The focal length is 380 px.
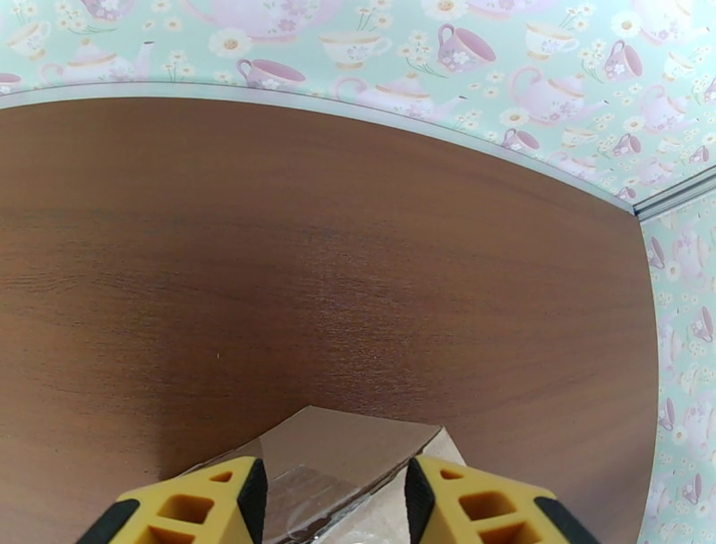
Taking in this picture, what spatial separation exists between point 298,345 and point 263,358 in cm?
2.8

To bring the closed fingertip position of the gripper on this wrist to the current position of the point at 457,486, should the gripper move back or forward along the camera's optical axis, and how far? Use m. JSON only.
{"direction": "back", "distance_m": 0.021}

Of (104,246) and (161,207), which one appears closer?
(104,246)

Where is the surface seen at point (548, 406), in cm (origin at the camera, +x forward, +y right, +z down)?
(34.3, 22.6, 13.5)

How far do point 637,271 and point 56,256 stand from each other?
771 millimetres

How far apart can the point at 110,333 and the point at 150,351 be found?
0.034 metres

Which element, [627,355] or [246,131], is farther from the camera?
[627,355]

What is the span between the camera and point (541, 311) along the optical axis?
1.202 feet

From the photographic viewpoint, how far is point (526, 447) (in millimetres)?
323

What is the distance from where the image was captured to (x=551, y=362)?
357mm

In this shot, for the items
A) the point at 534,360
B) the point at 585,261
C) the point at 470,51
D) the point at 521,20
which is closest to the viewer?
the point at 521,20

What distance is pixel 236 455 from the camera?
230mm

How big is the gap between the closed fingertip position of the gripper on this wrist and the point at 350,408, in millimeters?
192

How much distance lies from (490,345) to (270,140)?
0.272 meters

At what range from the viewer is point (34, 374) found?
0.200 metres

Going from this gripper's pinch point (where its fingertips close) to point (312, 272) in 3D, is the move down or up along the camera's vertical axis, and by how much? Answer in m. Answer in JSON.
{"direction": "up", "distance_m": 0.056}

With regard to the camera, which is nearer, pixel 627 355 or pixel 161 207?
pixel 161 207

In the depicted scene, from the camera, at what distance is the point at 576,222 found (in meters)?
0.431

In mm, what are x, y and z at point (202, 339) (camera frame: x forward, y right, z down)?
(253, -96, 40)

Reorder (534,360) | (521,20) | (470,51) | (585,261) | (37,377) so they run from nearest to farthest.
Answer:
(37,377) → (521,20) → (470,51) → (534,360) → (585,261)

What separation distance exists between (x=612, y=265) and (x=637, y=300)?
0.325 ft

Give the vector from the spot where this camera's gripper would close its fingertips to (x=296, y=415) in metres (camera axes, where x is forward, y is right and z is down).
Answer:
(0.170, -0.033, 0.048)

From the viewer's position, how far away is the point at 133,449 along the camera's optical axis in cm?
21.7

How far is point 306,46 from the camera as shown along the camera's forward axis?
288 millimetres

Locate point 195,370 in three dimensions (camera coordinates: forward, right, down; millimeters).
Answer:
(246, -100, 62)

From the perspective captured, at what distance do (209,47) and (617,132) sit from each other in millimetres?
506

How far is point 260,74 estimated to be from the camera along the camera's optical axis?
0.319 meters
